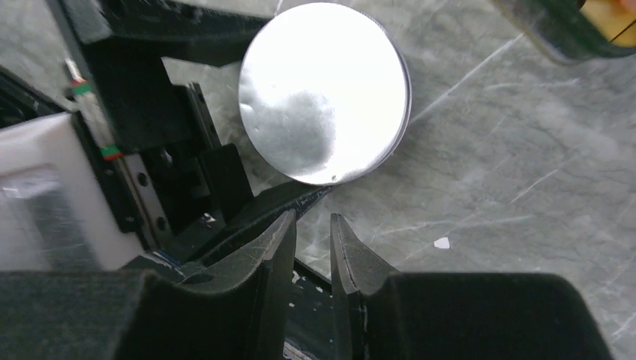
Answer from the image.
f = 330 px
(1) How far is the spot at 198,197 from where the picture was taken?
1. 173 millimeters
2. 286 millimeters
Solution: 1
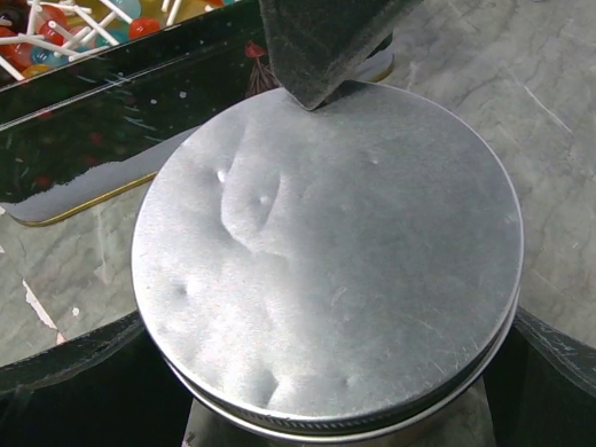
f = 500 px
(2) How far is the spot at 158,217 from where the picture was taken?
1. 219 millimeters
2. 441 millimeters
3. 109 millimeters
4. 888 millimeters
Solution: 3
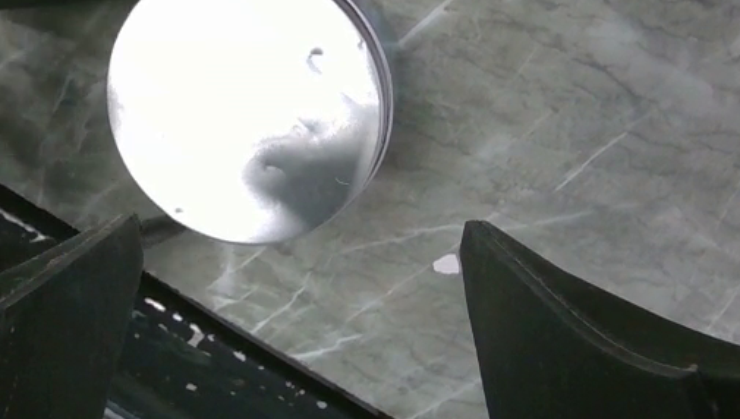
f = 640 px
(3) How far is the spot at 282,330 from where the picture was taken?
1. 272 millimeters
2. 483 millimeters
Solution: 1
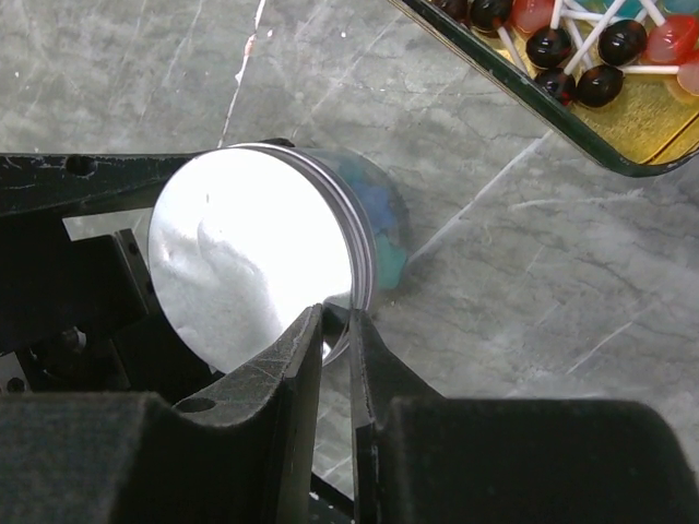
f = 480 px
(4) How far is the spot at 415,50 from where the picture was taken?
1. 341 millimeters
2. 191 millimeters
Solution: 2
